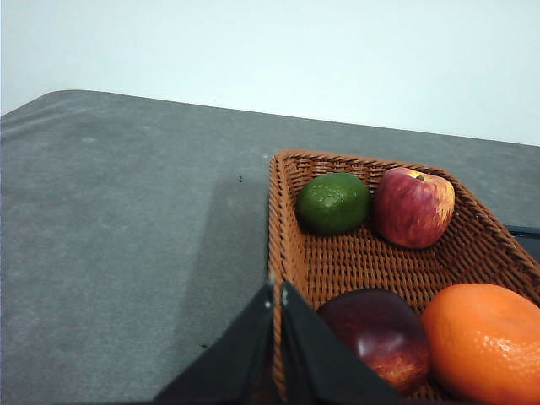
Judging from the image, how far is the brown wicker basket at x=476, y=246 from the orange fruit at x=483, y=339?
14.0 cm.
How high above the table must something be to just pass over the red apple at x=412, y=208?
8.1 cm.
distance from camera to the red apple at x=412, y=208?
33.6 cm.
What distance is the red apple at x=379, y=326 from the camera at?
20.2 cm.
